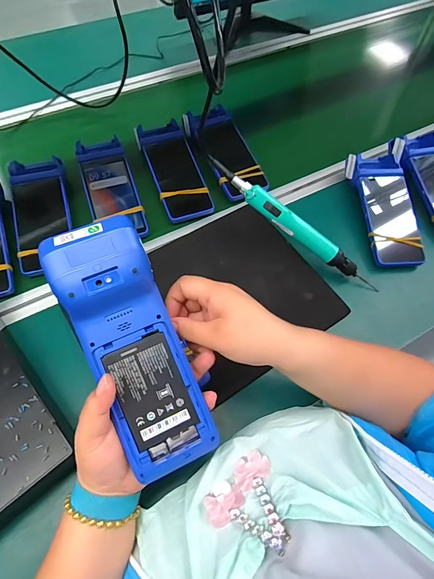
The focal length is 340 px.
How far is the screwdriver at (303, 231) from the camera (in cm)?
50.3
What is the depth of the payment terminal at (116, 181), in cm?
57.8
